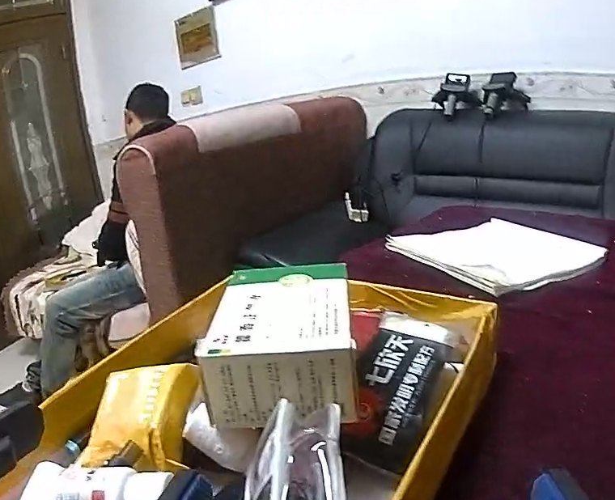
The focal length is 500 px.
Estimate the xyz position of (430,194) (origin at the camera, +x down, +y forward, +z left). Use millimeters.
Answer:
(-183, 1559, -383)

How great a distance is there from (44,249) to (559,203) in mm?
2807

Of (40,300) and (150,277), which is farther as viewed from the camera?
(40,300)

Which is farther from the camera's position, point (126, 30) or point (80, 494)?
point (126, 30)

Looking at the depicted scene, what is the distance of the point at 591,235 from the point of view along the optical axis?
1.799ft

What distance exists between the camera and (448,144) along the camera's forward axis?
152.4 centimetres

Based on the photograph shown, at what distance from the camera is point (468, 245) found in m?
0.55

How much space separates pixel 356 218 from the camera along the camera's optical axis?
1.65 meters

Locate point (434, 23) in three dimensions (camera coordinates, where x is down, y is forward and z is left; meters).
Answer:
(-0.845, 1.655, -0.427)

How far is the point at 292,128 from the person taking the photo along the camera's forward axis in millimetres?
1608

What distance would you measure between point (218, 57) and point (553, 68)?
1.53 meters

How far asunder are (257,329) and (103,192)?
10.615ft

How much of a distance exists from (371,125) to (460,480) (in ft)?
6.01

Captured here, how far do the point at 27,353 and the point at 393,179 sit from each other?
82.64 inches

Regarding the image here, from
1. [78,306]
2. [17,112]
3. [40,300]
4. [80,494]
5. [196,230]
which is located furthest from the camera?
[17,112]

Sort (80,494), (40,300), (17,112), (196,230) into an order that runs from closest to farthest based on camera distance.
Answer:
(80,494), (196,230), (40,300), (17,112)

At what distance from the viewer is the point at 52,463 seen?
0.26 m

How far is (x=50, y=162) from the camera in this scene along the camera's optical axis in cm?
283.6

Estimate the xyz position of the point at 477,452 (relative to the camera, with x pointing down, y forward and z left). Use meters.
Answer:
(0.110, 0.248, -0.093)

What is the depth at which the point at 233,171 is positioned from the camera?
1.45m

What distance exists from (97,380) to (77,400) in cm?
2.1

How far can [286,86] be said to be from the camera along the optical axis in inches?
83.91
